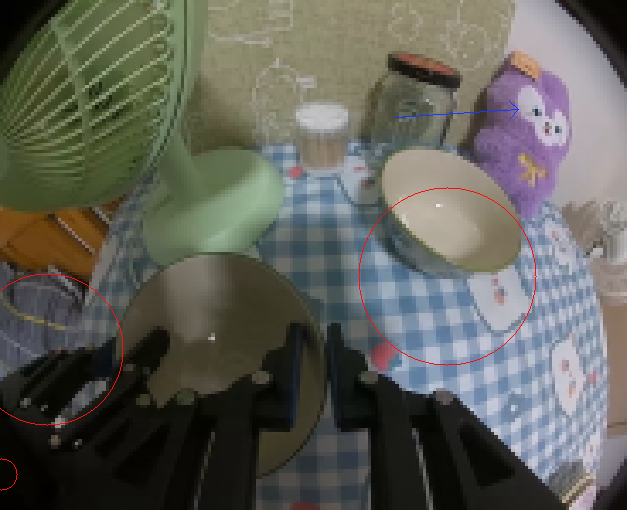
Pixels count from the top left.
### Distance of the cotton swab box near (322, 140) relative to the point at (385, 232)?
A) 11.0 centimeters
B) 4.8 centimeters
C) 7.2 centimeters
A

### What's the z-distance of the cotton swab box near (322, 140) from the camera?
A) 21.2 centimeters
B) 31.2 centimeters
A

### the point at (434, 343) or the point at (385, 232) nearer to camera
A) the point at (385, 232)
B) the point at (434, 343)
B

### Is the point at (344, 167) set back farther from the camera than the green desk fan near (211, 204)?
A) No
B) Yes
B

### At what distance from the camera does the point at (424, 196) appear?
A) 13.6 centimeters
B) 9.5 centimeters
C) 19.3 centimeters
C

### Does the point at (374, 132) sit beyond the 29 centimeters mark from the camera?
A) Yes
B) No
B

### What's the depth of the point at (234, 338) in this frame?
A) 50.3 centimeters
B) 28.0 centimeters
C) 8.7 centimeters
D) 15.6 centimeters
D

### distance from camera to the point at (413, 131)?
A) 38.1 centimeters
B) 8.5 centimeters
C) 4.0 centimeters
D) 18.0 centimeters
D

